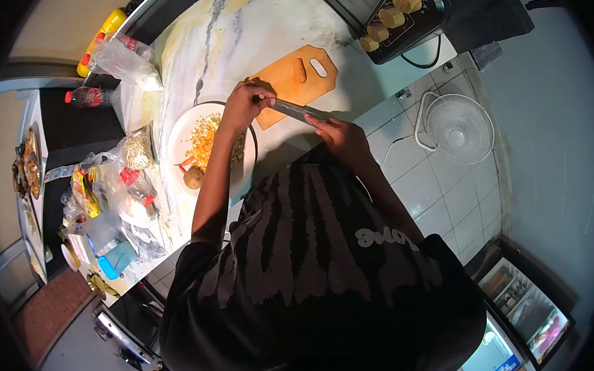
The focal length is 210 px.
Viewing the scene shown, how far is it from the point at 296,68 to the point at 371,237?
39.8cm

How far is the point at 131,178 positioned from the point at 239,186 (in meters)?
0.376

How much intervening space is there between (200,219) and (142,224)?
1.251 ft

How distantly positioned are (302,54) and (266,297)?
50.6 cm

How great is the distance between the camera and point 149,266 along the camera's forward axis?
623mm

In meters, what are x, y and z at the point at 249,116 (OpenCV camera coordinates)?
(-0.099, -0.145, 0.412)

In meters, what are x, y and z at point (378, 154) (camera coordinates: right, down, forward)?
(0.587, -0.229, 1.418)

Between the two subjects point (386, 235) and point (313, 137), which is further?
point (313, 137)

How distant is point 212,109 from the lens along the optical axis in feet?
1.554

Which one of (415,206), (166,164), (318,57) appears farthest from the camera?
(415,206)

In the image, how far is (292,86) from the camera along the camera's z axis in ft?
1.503

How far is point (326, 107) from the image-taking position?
0.483 metres

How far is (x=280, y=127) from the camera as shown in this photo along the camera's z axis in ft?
1.597

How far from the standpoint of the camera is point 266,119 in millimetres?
480

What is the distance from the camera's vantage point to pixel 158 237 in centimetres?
58.9

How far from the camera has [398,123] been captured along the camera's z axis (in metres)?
1.338

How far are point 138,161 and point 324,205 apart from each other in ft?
1.707

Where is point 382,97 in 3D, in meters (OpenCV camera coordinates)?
(0.222, -0.230, 0.478)

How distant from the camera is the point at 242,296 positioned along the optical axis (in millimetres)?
174

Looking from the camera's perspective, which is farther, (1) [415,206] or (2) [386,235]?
(1) [415,206]

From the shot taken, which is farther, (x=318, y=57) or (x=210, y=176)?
(x=318, y=57)

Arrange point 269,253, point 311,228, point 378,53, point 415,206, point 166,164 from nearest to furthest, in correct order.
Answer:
1. point 269,253
2. point 311,228
3. point 378,53
4. point 166,164
5. point 415,206

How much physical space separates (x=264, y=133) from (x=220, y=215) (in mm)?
219
